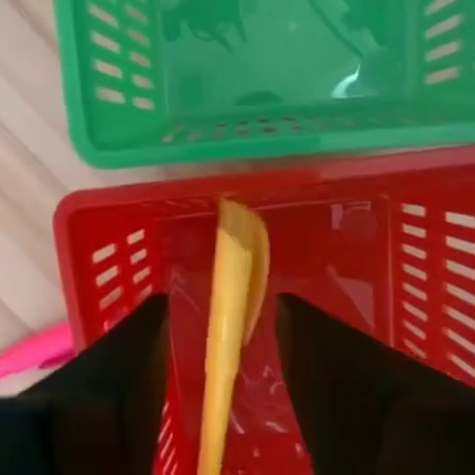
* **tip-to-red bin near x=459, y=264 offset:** Right by 6.6 centimeters, up by 0.9 centimeters, forward by 1.3 centimeters.
